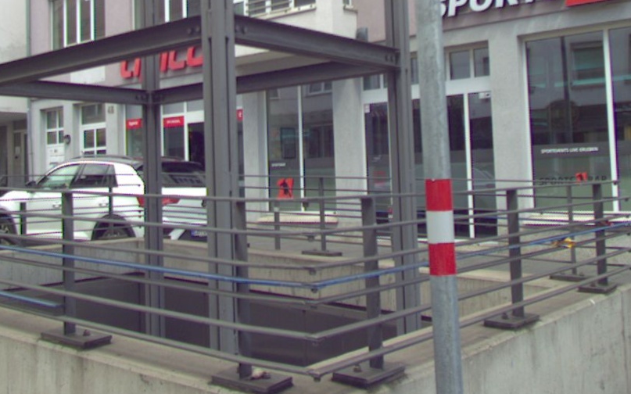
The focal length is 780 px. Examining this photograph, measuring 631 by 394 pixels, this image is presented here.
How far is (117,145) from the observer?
18070mm

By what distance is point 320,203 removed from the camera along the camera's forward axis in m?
15.2

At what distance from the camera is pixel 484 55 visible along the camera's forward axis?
1500 centimetres

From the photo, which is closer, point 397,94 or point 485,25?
point 397,94

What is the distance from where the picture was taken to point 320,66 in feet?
17.3

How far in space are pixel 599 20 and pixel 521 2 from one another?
116cm

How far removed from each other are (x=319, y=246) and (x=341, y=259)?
1560mm

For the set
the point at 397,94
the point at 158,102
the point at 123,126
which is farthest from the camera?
the point at 123,126

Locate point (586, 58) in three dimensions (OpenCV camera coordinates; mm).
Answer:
(5054, -2557, 15115)

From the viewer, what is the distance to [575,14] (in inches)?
464

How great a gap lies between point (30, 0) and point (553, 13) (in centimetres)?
1405

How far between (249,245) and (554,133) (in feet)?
20.7

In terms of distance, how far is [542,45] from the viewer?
559 inches

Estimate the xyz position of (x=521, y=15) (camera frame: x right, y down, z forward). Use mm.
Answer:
(3164, -2735, 12241)

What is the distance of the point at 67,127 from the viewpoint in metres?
19.2

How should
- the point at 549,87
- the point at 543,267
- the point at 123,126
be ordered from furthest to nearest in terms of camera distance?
the point at 123,126 → the point at 549,87 → the point at 543,267

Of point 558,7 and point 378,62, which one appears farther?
point 558,7

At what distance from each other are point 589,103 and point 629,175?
729 inches

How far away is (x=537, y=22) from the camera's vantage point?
39.7 feet

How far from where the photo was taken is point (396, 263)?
11.4 m

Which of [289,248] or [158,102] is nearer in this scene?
[158,102]

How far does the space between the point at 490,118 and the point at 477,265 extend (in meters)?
13.9

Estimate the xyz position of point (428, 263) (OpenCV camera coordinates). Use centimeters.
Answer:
(160, 91, 1164)
